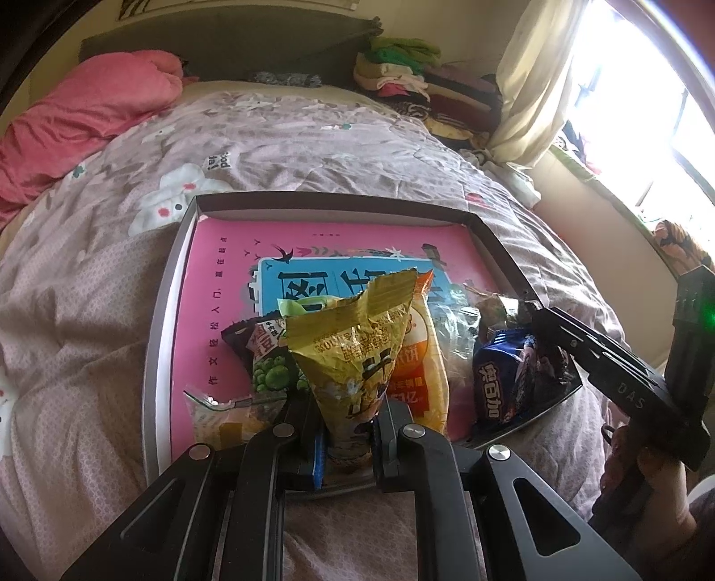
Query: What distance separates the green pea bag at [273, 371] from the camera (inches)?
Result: I'd estimate 5.2 in.
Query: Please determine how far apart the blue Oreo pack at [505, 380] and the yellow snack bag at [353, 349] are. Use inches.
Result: Close to 4.9 in.
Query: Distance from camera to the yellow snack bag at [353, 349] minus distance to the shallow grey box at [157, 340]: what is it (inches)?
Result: Approximately -2.4 in.
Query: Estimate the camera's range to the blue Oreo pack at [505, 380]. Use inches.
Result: Roughly 5.6 in from the viewpoint.
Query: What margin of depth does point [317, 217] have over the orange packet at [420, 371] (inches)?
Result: It's 5.1 in deeper.
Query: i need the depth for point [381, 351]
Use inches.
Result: Looks like 2.7 in.
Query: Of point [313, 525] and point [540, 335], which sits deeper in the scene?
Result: I'd go with point [540, 335].
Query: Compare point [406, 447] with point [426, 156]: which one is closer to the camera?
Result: Point [406, 447] is nearer.
